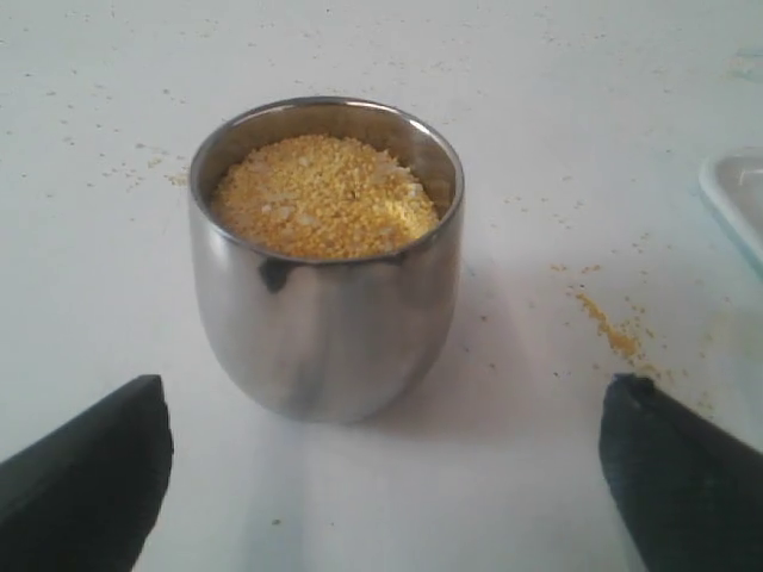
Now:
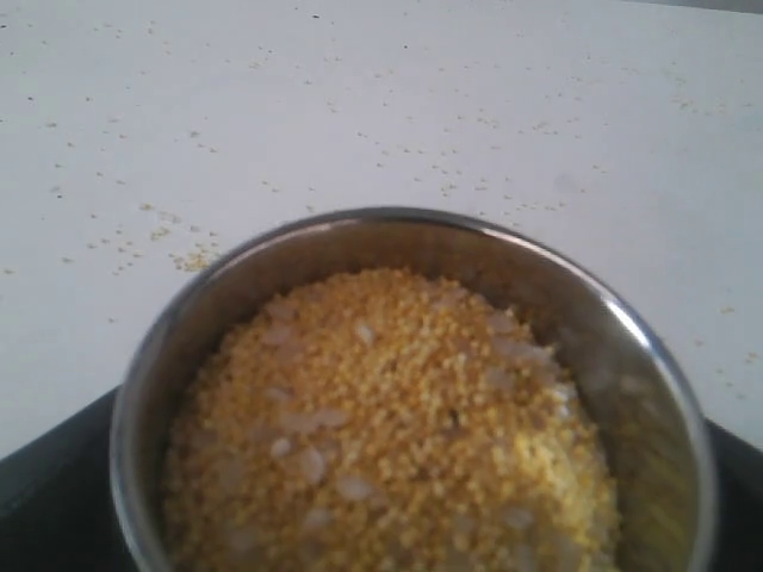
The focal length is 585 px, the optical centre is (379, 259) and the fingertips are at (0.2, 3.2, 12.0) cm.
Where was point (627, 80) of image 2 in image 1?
[507, 23]
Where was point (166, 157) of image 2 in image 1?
[147, 109]
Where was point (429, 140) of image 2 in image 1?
[352, 81]
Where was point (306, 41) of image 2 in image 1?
[244, 11]
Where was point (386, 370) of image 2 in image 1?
[316, 175]
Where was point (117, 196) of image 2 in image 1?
[116, 140]
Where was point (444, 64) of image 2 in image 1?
[360, 23]
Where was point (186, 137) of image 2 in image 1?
[160, 94]
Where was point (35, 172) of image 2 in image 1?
[47, 128]
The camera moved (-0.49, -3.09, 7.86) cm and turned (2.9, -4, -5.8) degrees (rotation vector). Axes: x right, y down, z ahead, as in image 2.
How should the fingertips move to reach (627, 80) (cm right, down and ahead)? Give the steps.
In image 1: (507, 23)
Lens distortion: small
Without the rotation = (507, 23) rotated by (-2.9, 4, 5.8) degrees = (570, 69)
Parallax in x = 570 - 627 = -57 px
Pixels from centre = 570 - 379 = 191 px
Depth = (focal length * move right - pixels from centre * move ahead) / parallax = (585 * (-0.49) - 191 * 7.86) / (-57) = (-286.65 - 1501.26) / (-57) = -1787.91 / (-57) = 31.4 cm
Right of the camera: about 13.1 cm
Down from the camera: about -9.5 cm
From the fingertips = (right, down, depth) - fingertips = (13.1, -9.5, 31.4) - (0.2, 3.2, 12.0) = (12.9, -12.7, 19.4) cm
Between the fingers? no
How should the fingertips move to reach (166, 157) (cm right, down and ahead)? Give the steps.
In image 1: (147, 109)
Lens distortion: small
Without the rotation = (147, 109) rotated by (-2.9, 4, 5.8) degrees = (210, 124)
Parallax in x = 210 - 166 = 44 px
Pixels from centre = 210 - 379 = -169 px
Depth = (focal length * move right - pixels from centre * move ahead) / parallax = (585 * (-0.49) - (-169) * 7.86) / 44 = (-286.65 - (-1328.34)) / 44 = 1041.69 / 44 = 23.7 cm
Right of the camera = (x - centre x) * depth / focal length = (166 - 379) * 23.7 / 585 = -8.6 cm
Down from the camera = (y - centre y) * depth / focal length = (157 - 259) * 23.7 / 585 = -4.1 cm
From the fingertips = (right, down, depth) - fingertips = (-8.6, -4.1, 23.7) - (0.2, 3.2, 12.0) = (-8.8, -7.3, 11.7) cm
Between the fingers? no
